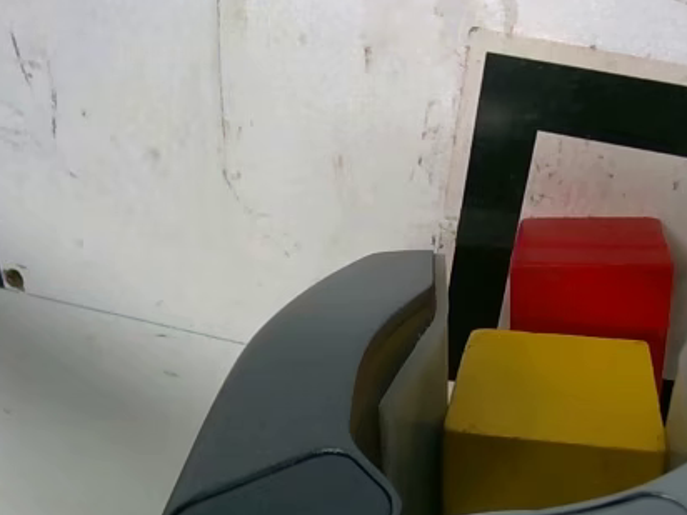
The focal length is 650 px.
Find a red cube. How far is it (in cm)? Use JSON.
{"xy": [592, 289], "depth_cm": 16.1}
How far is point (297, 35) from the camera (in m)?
0.19
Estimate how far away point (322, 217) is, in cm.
21.1
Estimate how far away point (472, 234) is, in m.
0.20
